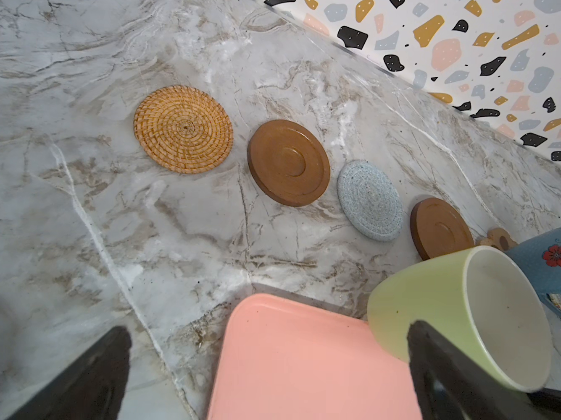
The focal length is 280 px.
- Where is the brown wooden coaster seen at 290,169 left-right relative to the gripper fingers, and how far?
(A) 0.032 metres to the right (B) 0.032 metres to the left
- A
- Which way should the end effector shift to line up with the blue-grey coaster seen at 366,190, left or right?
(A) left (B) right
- B
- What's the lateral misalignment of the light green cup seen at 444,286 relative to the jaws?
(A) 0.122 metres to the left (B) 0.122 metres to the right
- B
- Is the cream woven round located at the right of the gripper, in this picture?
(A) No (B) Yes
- A
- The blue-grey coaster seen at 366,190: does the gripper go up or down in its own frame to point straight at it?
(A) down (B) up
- A
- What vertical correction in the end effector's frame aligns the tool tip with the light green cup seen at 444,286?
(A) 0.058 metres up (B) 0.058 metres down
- B
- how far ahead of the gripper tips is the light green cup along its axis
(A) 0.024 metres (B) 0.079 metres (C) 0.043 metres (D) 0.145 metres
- B
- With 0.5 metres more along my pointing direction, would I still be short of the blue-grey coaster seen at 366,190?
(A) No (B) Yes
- A
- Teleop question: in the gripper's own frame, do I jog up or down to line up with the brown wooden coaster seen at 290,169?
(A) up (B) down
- B
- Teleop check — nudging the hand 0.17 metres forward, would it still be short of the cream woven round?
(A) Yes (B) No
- A
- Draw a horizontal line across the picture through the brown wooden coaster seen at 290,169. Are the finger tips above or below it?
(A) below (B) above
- A
